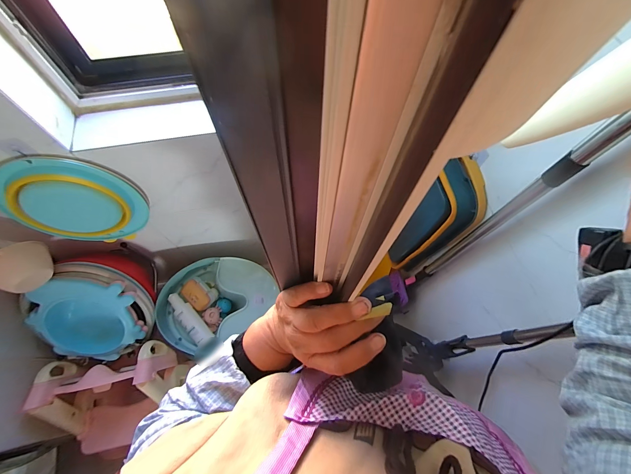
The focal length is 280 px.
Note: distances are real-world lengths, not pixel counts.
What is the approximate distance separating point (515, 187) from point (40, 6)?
98.9cm

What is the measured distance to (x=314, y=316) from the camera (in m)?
0.239

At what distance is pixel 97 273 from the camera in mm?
889

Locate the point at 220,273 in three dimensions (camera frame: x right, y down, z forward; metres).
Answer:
(-0.371, 0.141, 1.101)

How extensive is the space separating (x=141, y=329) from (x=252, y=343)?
828 mm

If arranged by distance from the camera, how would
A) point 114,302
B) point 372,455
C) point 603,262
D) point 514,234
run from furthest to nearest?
point 114,302
point 514,234
point 603,262
point 372,455

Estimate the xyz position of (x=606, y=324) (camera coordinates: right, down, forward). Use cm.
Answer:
(27.2, 8.1, 26.4)

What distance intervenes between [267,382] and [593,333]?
32.3 cm

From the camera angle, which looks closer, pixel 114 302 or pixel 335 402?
pixel 335 402

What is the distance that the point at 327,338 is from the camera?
0.782ft

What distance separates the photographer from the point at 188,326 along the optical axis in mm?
1023

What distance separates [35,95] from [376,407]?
2.649 feet

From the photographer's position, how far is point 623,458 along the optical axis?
20.9 cm

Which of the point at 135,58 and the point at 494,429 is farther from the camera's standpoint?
the point at 135,58

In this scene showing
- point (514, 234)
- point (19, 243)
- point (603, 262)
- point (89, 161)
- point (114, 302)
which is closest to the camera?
point (603, 262)

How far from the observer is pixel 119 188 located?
29.12 inches

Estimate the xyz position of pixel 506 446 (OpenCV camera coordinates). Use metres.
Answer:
(0.197, 0.215, 0.290)

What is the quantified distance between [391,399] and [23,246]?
3.230 feet

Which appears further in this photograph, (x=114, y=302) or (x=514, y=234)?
(x=114, y=302)

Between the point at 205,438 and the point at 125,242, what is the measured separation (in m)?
0.945

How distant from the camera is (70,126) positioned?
636 mm

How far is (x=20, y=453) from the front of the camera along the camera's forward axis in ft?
2.824

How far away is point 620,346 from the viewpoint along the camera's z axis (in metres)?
0.245
